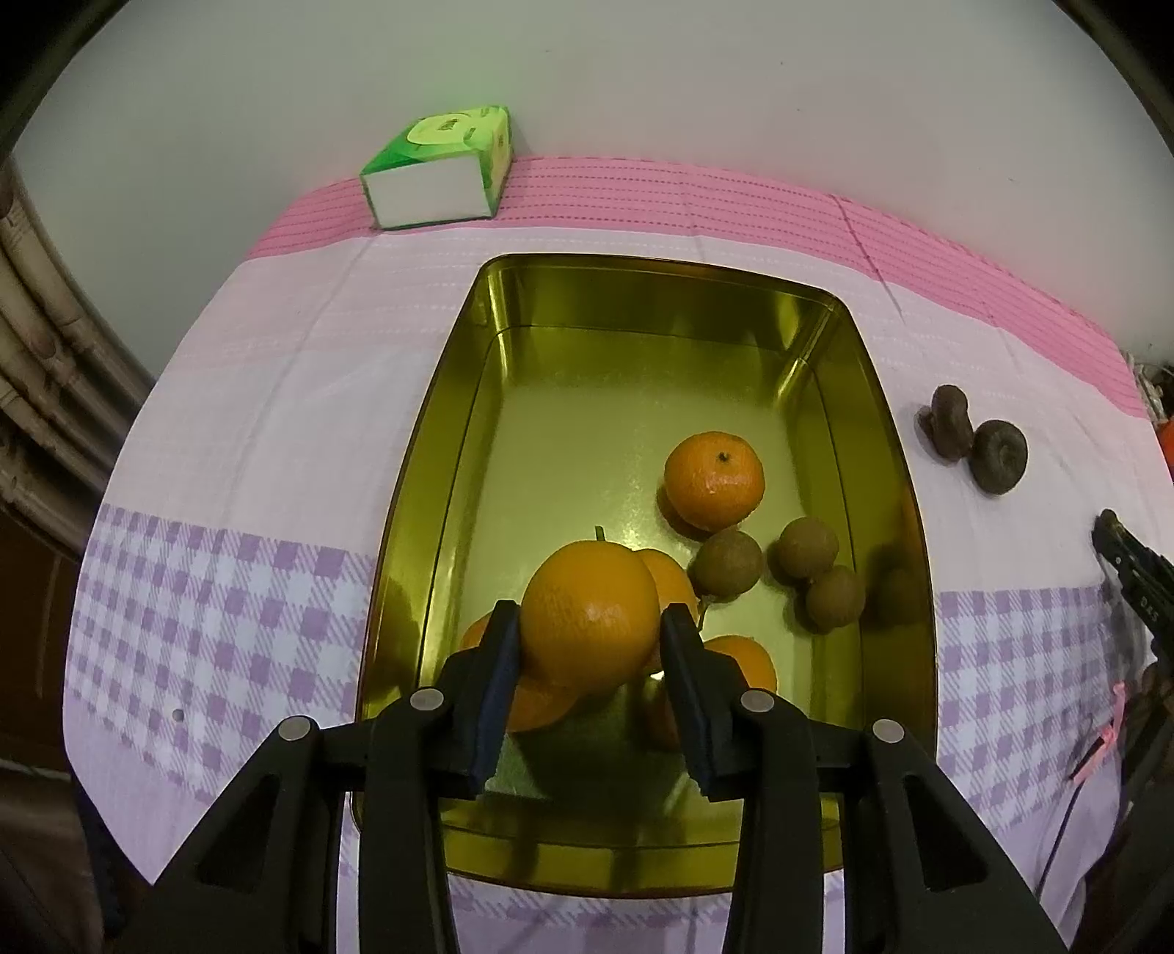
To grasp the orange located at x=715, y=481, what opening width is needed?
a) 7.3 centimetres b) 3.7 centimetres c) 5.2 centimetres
b
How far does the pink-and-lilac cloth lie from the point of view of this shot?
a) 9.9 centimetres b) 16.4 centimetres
b
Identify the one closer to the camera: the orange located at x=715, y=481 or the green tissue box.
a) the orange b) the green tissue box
a
